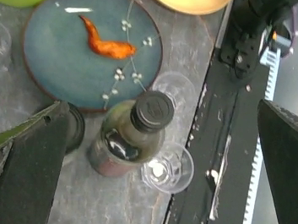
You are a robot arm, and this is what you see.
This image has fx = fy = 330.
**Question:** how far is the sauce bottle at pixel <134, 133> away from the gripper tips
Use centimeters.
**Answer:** 13.5 centimeters

